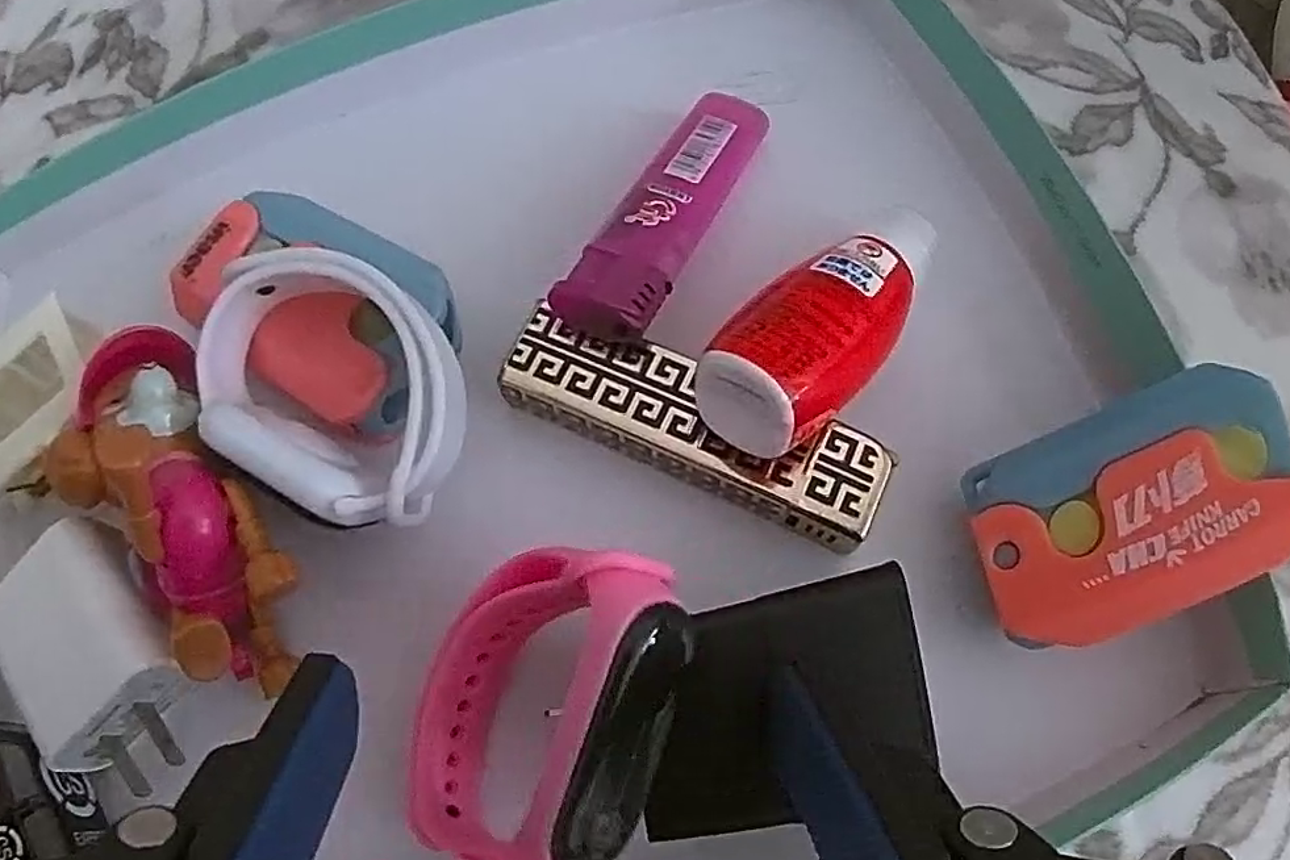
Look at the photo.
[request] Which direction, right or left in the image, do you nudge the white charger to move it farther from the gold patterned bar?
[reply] left
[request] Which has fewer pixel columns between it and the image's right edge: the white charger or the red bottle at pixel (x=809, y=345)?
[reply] the red bottle
